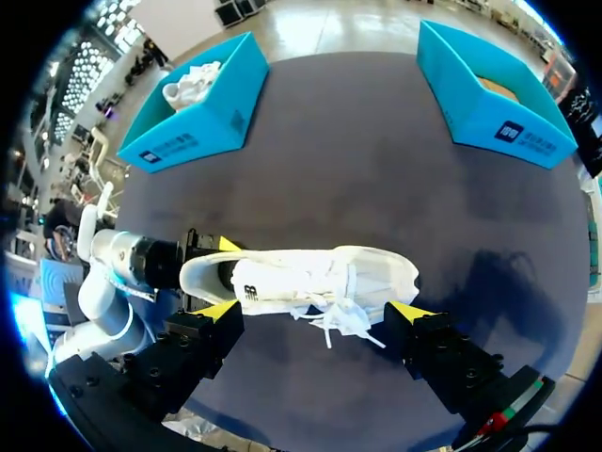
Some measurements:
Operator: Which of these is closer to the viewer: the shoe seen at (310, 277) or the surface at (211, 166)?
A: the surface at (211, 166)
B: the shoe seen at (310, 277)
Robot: B
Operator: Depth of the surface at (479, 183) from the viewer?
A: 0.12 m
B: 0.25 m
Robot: B
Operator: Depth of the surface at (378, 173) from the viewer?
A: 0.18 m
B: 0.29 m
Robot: B
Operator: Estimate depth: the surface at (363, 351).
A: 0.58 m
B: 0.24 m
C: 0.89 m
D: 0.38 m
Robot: B
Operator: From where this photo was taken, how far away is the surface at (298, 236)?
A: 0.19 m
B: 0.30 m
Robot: B
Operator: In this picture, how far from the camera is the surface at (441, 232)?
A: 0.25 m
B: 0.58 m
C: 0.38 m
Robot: A
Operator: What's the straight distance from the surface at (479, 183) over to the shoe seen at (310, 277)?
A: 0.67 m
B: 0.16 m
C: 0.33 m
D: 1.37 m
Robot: C
